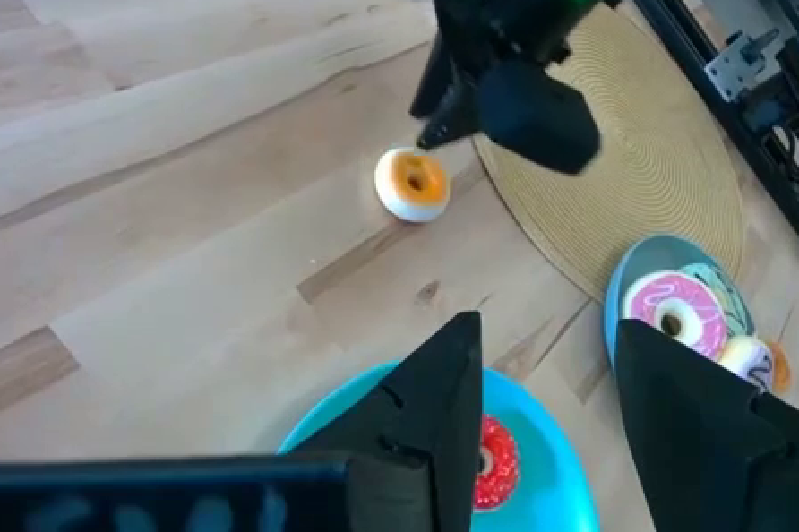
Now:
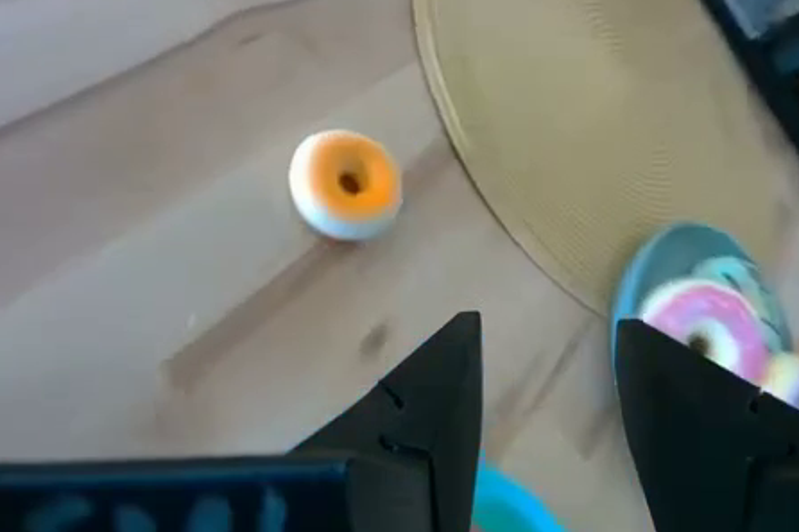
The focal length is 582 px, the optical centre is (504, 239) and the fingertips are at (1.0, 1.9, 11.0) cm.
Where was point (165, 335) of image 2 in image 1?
[296, 268]
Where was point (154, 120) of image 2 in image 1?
[290, 136]
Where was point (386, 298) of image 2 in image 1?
[436, 265]
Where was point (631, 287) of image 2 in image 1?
[619, 279]
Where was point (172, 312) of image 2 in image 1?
[298, 256]
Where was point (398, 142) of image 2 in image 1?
[448, 160]
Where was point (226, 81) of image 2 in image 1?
[334, 114]
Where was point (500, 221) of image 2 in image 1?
[518, 221]
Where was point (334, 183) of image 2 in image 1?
[405, 182]
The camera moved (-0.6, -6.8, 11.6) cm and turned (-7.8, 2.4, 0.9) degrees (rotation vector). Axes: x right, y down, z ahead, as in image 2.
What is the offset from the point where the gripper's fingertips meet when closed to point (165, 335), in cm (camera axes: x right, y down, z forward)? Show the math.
Same point in image 1: (296, 268)
Lens distortion: small
Corrected for the turn = (296, 268) rotated by (7.8, -2.4, -0.9) degrees = (267, 192)
Parallax in y = 192 - 335 = -143 px
Pixels from centre = 192 - 239 = -47 px
Depth = (focal length * move down - pixels from centre * move ahead) / parallax = (582 * (-6.8) - (-47) * 11.6) / (-143) = (-3957.6 - (-545.2)) / (-143) = -3412.4 / (-143) = 23.9 cm
Right of the camera ≈ -14.1 cm
Down from the camera ≈ 4.0 cm
Offset = (right, down, depth) - fingertips = (-14.1, 4.0, 23.9) - (1.0, 1.9, 11.0) = (-15.1, 2.1, 12.9) cm
If I closed now, would that point be between the fingertips? no
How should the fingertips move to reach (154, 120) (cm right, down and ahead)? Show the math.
Same point in image 1: (290, 136)
Lens distortion: small
Corrected for the turn = (290, 136) rotated by (7.8, -2.4, -0.9) degrees = (252, 53)
Parallax in x = 252 - 154 = 98 px
Pixels from centre = 252 - 504 = -252 px
Depth = (focal length * move right - pixels from centre * move ahead) / parallax = (582 * (-0.6) - (-252) * 11.6) / 98 = (-349.2 - (-2923.2)) / 98 = 2574 / 98 = 26.3 cm
Right of the camera ≈ -16.0 cm
Down from the camera ≈ -5.4 cm
Offset = (right, down, depth) - fingertips = (-16.0, -5.4, 26.3) - (1.0, 1.9, 11.0) = (-17.0, -7.3, 15.3) cm
If I closed now, would that point be between the fingertips? no
